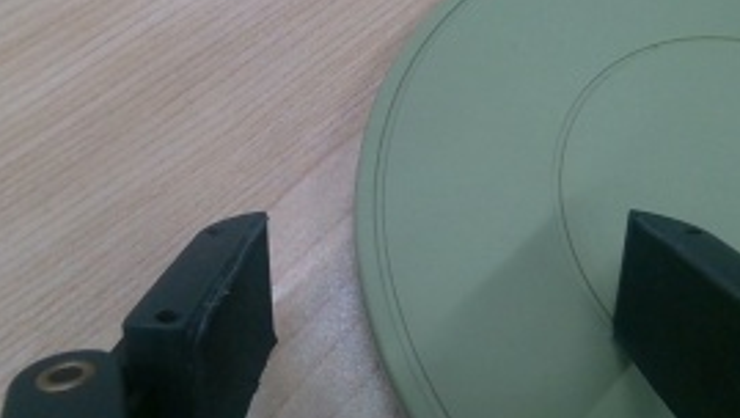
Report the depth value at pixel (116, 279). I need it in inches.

5in.

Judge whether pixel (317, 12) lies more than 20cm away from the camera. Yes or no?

No.

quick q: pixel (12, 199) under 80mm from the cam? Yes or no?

No.

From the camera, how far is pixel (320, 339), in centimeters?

12cm.

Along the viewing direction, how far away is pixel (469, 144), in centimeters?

11cm.

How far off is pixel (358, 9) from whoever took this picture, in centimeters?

15cm.

